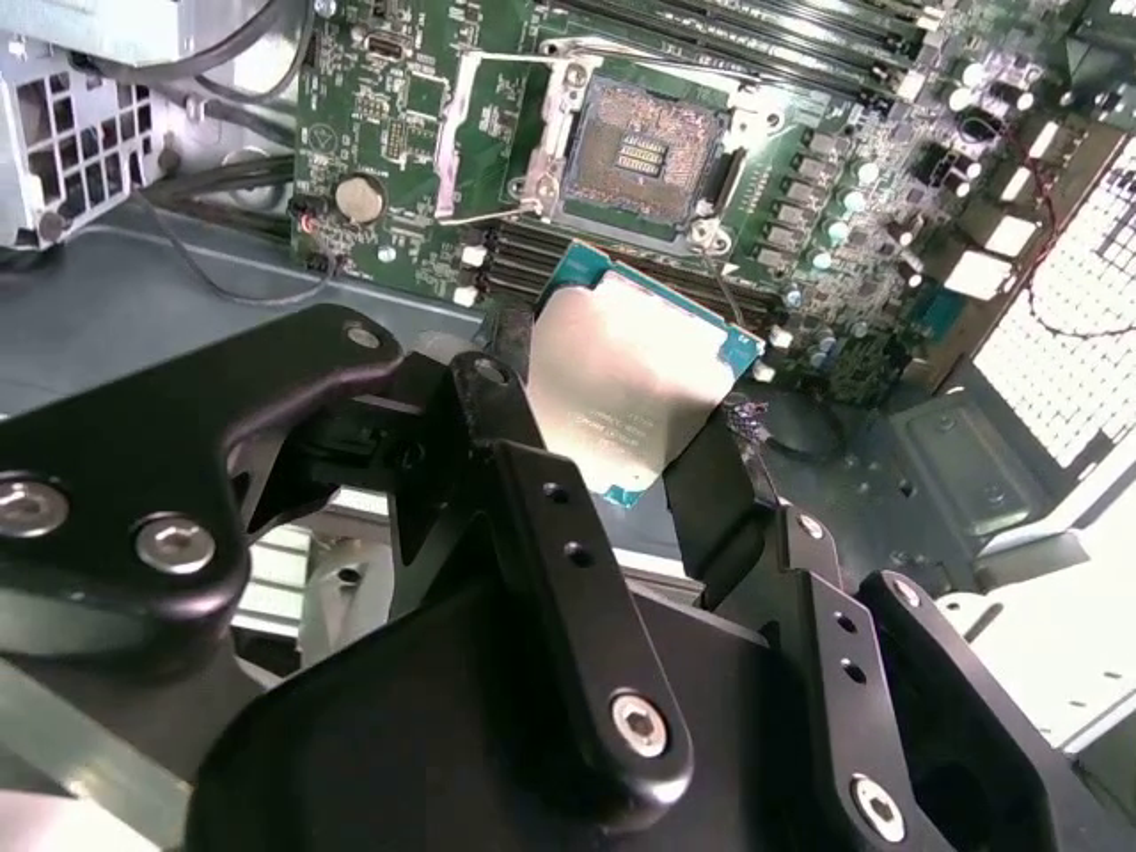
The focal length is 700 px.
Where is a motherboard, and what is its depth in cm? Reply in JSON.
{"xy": [852, 231], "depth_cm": 31.3}
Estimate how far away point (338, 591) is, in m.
0.44
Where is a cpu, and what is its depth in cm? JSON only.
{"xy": [631, 371], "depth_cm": 14.3}
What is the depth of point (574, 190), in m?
0.30
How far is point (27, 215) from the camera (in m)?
0.24
